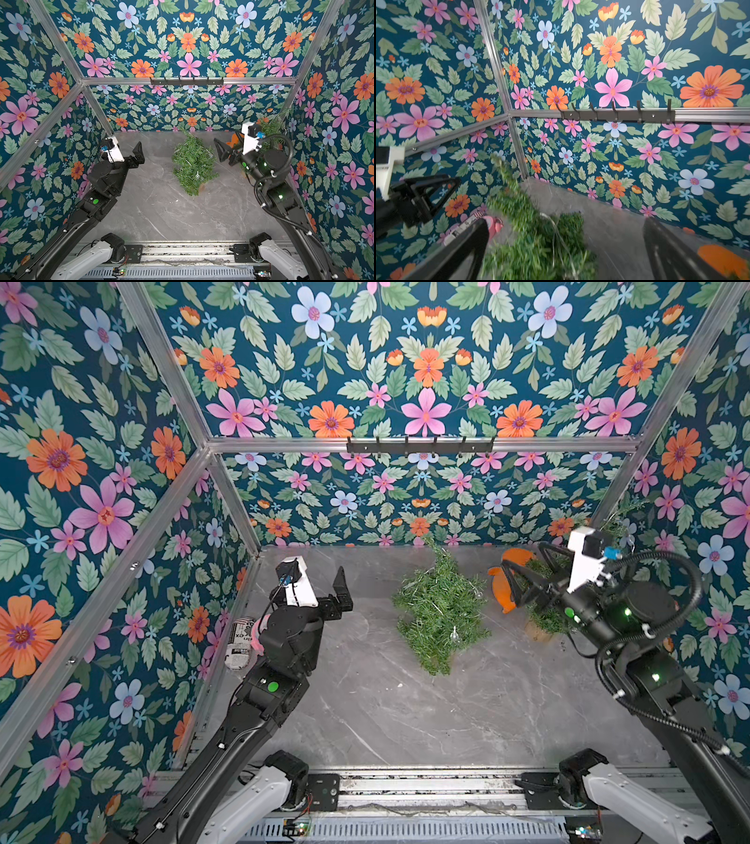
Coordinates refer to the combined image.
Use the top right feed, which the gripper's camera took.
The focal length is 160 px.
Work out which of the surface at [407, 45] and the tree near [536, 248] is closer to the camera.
The tree near [536, 248]
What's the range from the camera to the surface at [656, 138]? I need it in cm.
Around 51.9 cm
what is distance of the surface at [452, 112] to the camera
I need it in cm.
Around 69.2 cm
